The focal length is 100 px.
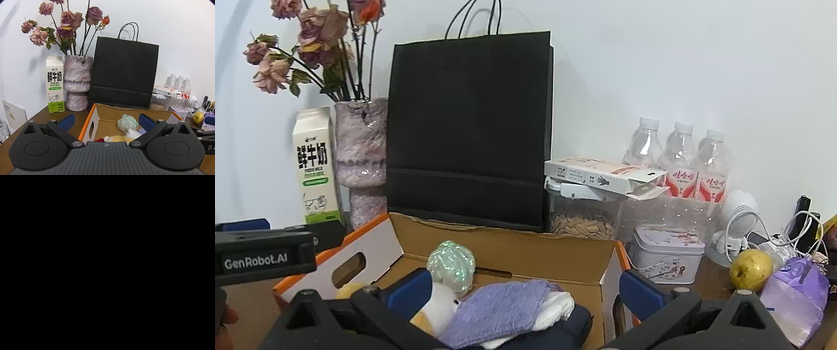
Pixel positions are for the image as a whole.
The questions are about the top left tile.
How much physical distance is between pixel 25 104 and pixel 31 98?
11.3cm

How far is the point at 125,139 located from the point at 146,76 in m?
0.26

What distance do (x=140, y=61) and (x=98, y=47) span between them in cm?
17.2

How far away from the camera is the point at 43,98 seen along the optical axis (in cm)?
55.2

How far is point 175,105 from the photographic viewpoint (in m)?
0.45

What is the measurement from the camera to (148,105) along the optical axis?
0.40 meters

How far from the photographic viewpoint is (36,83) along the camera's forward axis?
1.740ft

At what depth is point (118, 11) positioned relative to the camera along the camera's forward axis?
1.344 feet

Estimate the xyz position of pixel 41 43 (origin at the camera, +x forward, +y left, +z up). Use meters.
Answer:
(0.269, 0.231, 0.162)

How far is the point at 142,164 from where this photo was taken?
0.131 ft

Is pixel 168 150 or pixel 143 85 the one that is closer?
pixel 168 150

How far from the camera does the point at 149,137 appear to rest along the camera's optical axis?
2.59 inches

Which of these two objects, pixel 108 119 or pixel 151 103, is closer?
pixel 108 119

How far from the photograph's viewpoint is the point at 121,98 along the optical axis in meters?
0.40

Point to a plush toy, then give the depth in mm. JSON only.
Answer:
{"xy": [130, 135], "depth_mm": 241}

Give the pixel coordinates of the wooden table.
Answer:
(76,118)

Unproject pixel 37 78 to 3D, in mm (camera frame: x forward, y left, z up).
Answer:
(522, 439, 74)

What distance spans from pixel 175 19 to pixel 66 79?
68.9 centimetres

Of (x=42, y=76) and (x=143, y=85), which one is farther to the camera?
(x=42, y=76)
